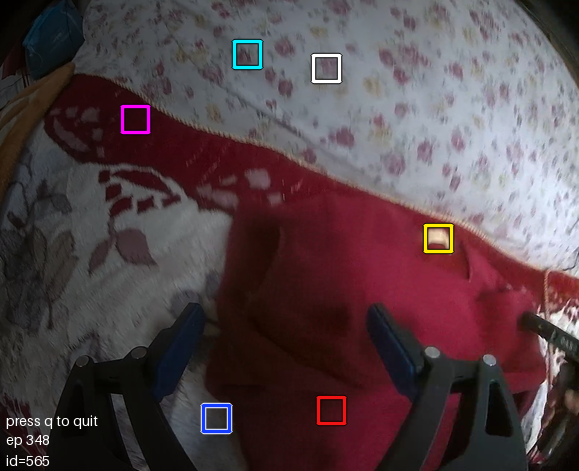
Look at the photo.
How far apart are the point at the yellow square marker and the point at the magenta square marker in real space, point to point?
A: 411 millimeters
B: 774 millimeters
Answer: A
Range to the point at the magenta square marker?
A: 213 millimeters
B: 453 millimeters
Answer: A
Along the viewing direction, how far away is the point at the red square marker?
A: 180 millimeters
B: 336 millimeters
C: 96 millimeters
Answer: C
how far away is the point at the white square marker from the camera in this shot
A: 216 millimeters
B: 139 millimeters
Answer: A
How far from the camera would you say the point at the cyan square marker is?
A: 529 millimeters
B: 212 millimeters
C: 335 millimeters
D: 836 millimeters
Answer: B
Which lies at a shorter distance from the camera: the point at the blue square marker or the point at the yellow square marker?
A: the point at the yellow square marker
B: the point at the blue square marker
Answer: B
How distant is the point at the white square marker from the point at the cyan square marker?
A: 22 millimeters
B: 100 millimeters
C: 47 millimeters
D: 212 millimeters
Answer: B
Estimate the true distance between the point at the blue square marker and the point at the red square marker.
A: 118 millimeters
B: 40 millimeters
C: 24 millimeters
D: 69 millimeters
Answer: D
